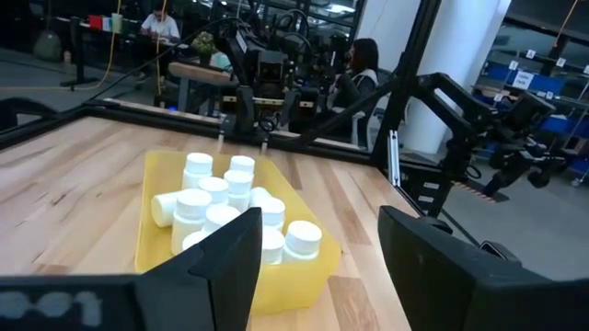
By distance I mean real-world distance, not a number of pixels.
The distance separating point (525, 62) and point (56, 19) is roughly 18.9 feet.
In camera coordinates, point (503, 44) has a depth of 11.9 feet.
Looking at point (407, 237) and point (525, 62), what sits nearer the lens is point (407, 237).
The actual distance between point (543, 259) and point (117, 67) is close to 15.1 feet.
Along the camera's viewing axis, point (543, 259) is 7.2 feet out.
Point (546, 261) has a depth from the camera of 7.1 feet.
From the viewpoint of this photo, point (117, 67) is 11.5 feet away.
